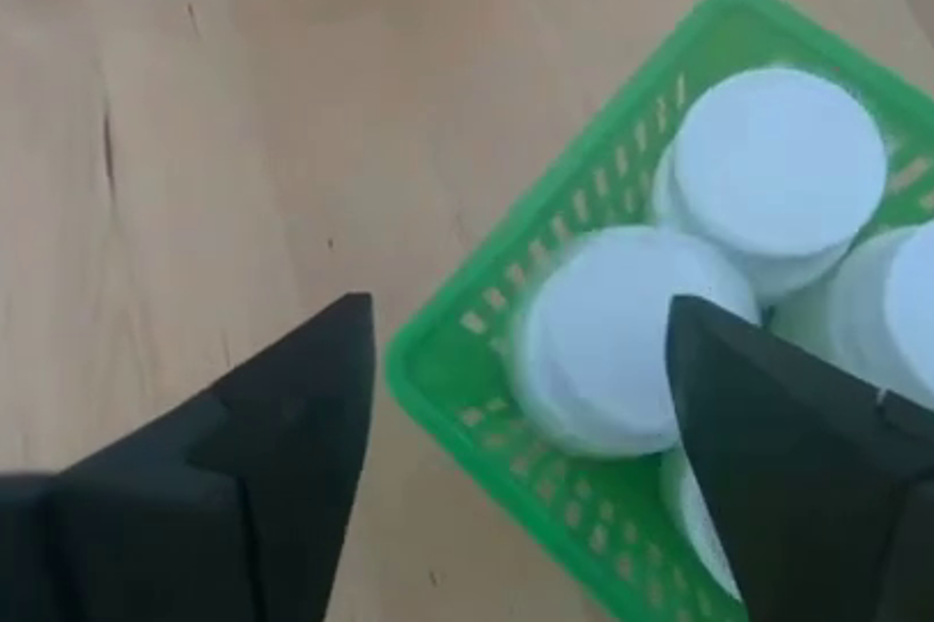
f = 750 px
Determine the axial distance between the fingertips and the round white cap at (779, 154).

3.3 cm

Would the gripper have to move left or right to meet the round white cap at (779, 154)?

right

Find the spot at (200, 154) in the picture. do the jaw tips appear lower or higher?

lower

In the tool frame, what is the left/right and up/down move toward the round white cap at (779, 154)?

right 4.8 cm, up 2.0 cm

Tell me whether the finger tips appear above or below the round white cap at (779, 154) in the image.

below

